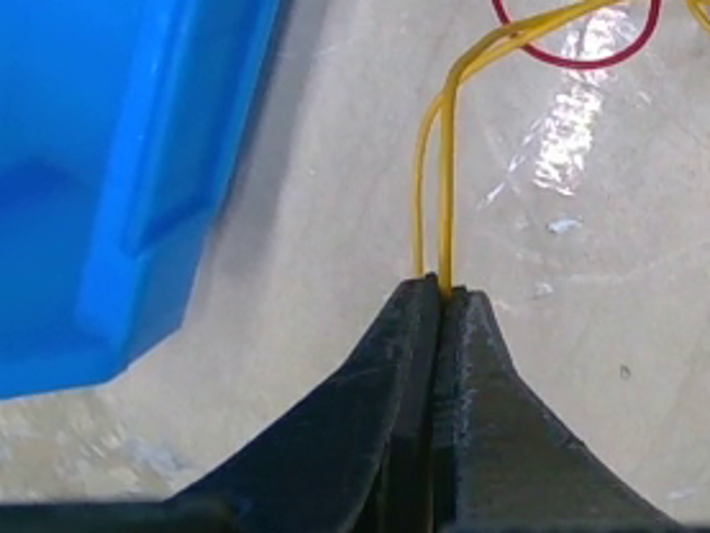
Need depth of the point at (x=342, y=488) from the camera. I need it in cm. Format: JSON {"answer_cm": 8.0}
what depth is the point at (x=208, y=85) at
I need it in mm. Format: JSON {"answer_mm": 242}
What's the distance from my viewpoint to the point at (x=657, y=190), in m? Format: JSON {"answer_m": 0.242}
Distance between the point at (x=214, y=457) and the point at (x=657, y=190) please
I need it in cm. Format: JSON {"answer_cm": 17.8}
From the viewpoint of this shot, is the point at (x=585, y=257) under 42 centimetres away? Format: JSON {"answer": true}
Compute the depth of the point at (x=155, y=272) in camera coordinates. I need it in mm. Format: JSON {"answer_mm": 262}
